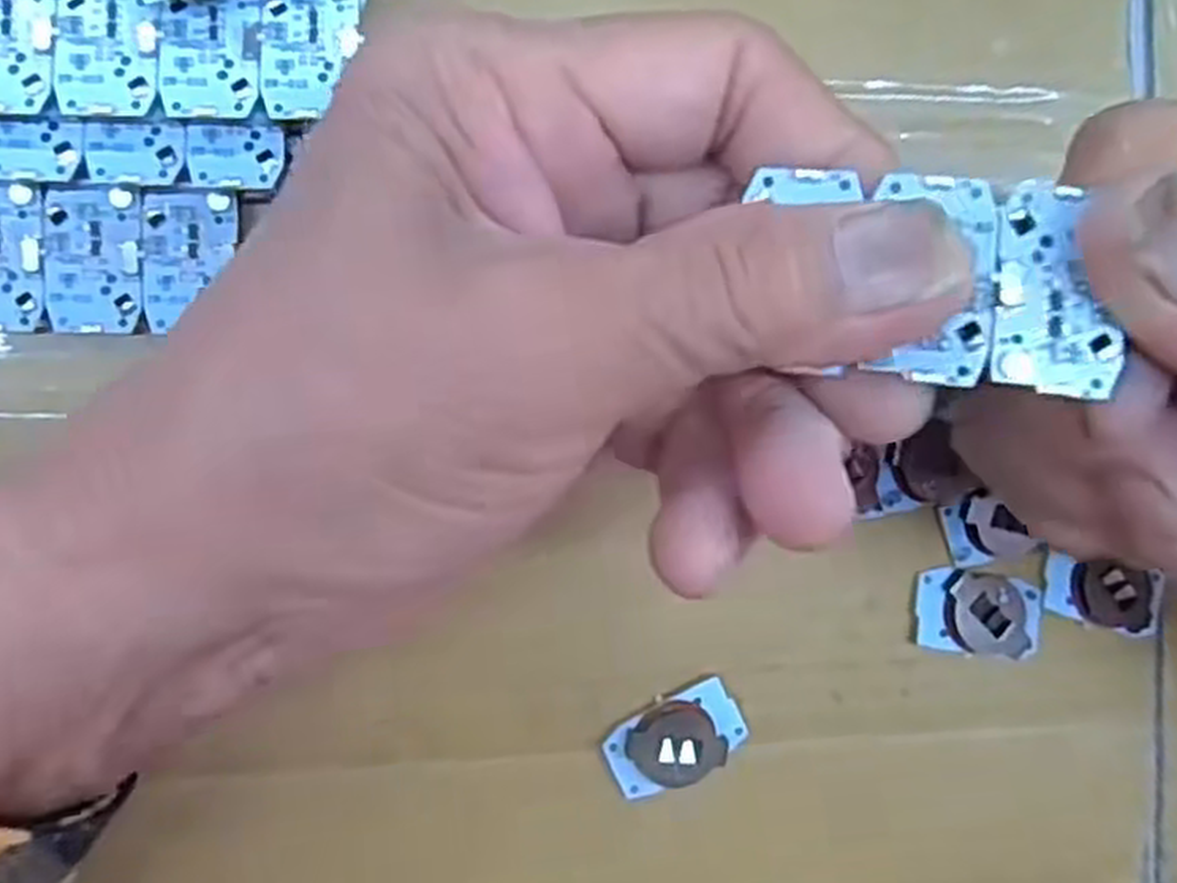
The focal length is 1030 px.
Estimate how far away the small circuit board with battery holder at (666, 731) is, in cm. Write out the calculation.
Edge pixels: (609, 773), (740, 707)
True size ≈ 3.1 cm
Apparent size = √((740 − 609)² + (773 − 707)²) = 147 px
Distance from the camera = focal length × true size ÷ apparent size = 1030 × 3.1 ÷ 147 = 21.7 cm
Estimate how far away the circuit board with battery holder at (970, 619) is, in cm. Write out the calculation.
Edge pixels: (912, 613), (1042, 613)
True size ≈ 2.9 cm
Apparent size = 1042 − 912 = 130 px
Distance from the camera = focal length × true size ÷ apparent size = 1030 × 2.9 ÷ 130 = 23.0 cm
